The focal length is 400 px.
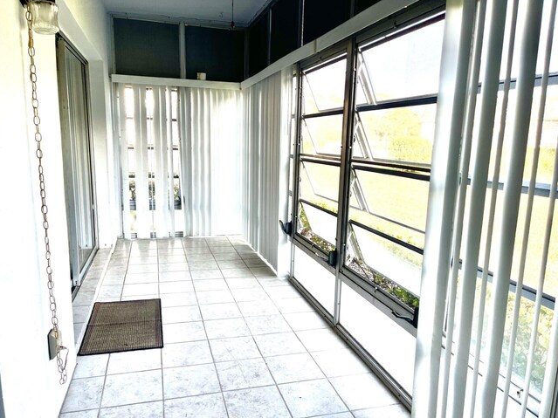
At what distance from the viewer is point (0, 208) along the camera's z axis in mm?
1418

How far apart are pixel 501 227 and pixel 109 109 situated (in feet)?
16.4

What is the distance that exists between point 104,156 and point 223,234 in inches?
83.0

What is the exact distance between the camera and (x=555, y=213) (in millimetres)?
1316

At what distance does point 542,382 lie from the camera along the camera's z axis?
4.61 feet

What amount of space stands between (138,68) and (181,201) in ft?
6.40

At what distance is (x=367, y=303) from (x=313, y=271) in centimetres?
105

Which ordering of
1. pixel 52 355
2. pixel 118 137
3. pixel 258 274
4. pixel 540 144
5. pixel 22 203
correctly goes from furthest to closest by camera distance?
pixel 118 137 > pixel 258 274 > pixel 52 355 > pixel 22 203 > pixel 540 144

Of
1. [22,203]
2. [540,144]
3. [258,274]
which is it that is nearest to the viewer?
[540,144]

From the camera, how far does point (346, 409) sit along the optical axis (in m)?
2.28

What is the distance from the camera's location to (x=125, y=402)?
2.27 m

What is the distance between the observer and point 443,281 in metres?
1.77

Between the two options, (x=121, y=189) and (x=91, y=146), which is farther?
(x=121, y=189)

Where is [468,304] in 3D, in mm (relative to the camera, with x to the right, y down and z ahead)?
(768, 389, 1623)

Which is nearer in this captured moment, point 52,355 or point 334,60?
point 52,355

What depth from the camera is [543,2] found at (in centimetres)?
133

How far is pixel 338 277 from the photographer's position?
317 cm

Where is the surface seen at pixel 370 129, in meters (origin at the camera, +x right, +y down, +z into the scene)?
(0.62, -0.54, 2.70)

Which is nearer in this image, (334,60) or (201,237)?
(334,60)

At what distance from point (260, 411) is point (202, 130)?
4395 millimetres

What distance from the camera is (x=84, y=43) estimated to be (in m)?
3.69

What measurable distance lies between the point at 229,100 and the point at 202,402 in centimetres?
453

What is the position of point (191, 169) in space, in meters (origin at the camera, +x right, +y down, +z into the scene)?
(-1.28, -0.58, 5.88)
